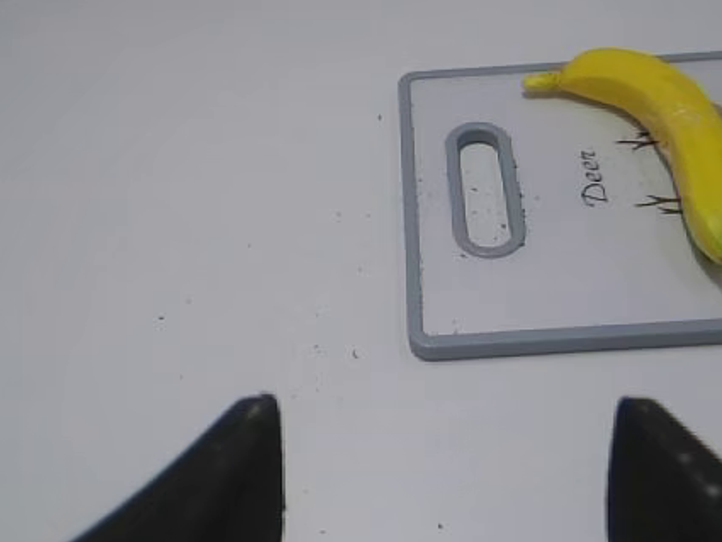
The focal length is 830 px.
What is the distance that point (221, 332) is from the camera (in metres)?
0.440

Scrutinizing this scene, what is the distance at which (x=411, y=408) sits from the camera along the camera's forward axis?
1.309ft

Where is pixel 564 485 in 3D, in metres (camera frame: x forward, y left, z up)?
(0.366, -0.090, -0.094)

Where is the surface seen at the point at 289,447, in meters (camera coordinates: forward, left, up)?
(0.393, 0.032, -0.081)

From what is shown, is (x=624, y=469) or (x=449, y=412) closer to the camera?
(x=624, y=469)

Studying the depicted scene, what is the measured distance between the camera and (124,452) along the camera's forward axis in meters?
0.402

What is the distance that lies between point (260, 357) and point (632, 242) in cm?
20.6

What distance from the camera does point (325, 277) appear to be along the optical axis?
45.5 cm

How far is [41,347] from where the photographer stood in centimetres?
44.5

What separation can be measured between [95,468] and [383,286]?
0.162 m

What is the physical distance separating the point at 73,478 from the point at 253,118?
25.1 centimetres

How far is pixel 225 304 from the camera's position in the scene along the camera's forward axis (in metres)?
0.451

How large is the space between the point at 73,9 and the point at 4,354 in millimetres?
316

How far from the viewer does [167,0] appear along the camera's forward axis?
64.5 centimetres

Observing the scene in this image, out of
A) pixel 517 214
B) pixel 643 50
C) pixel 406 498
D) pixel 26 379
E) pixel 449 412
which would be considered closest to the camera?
pixel 406 498

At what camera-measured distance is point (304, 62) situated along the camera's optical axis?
57.9 centimetres

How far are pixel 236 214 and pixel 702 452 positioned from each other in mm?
413

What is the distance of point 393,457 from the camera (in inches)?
15.11

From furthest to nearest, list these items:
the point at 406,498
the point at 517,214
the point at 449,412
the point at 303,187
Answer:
1. the point at 303,187
2. the point at 517,214
3. the point at 449,412
4. the point at 406,498

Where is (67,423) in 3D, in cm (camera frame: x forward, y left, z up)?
(41.5, 13.9, -7.2)

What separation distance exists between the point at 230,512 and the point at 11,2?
660 millimetres

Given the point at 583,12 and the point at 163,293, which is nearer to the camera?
the point at 163,293

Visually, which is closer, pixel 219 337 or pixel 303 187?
pixel 219 337
